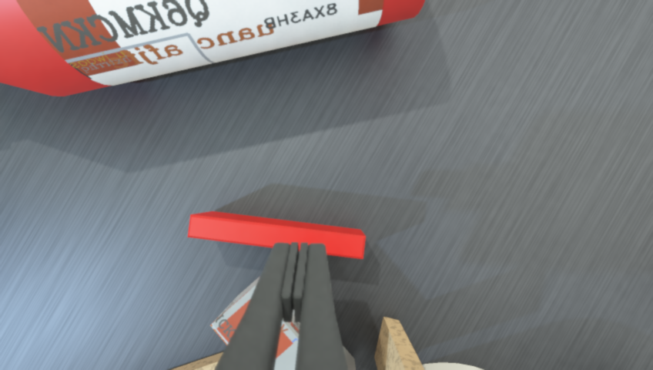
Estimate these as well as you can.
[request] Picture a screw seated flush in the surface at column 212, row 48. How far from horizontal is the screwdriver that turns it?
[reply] 5°
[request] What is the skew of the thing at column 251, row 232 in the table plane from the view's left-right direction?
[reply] 7°
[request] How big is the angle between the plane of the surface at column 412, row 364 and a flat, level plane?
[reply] 90°
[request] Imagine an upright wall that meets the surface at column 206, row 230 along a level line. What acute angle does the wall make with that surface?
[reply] 90°
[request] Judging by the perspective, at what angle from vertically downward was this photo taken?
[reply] 2°
